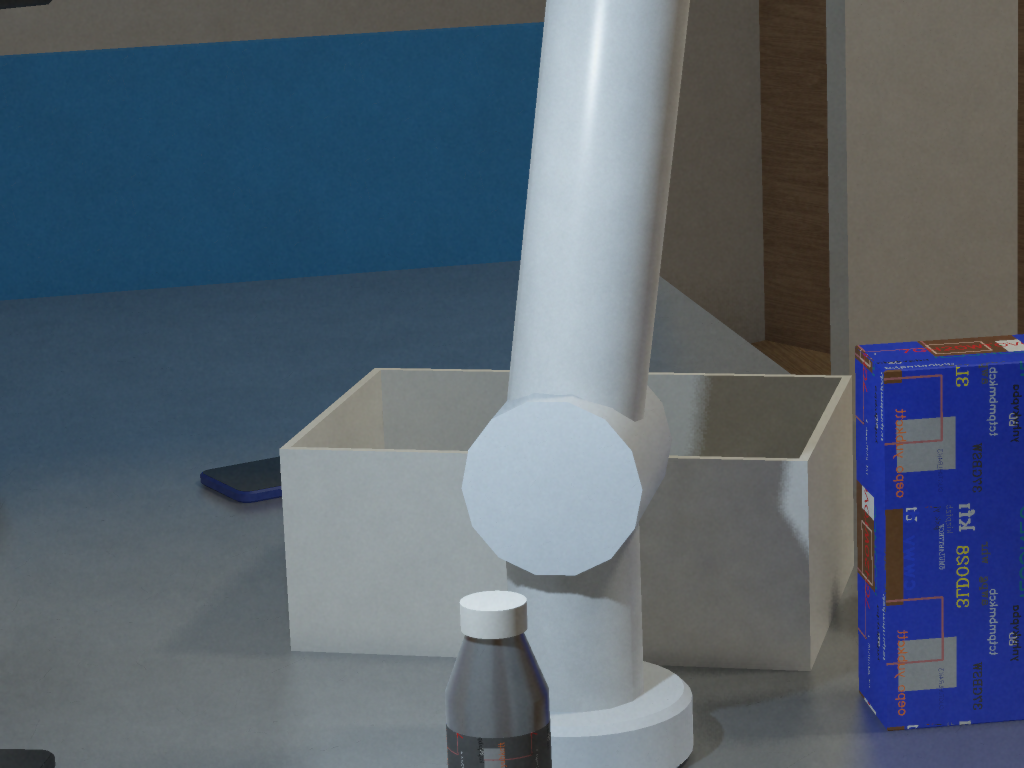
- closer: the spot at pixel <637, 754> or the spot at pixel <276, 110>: The spot at pixel <637, 754>
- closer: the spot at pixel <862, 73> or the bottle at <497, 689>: The bottle at <497, 689>
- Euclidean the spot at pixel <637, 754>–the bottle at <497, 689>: 0.18 m
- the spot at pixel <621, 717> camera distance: 1.49 m
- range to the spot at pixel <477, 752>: 1.34 m
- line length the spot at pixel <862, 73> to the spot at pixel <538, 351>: 2.70 m
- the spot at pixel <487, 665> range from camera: 1.33 m
